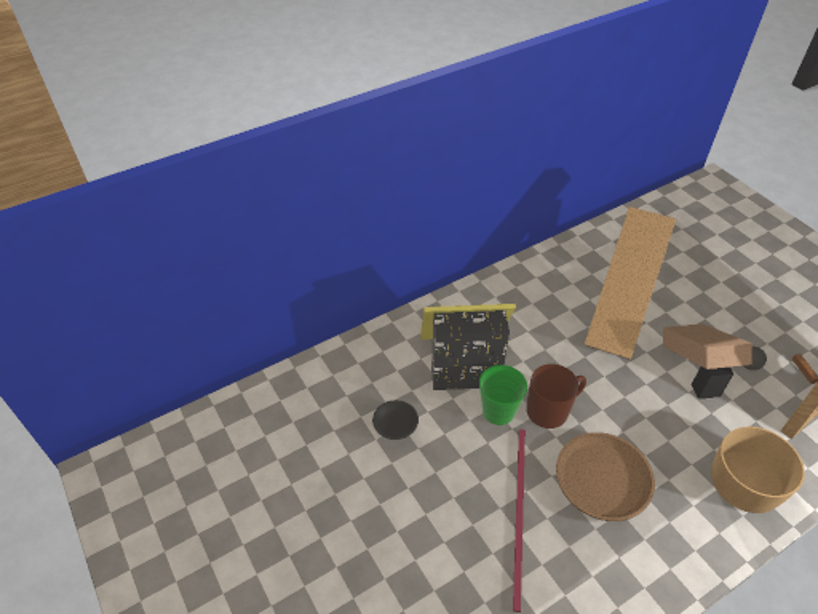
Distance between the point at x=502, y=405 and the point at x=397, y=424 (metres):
0.183 m
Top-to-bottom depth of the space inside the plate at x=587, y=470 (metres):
0.015 m
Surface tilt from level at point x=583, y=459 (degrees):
0°
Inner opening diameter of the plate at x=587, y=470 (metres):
0.141 m
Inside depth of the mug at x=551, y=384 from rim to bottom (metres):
0.079 m
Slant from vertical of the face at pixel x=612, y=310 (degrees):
51°
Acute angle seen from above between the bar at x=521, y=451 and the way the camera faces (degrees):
8°
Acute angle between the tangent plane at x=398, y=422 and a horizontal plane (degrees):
1°
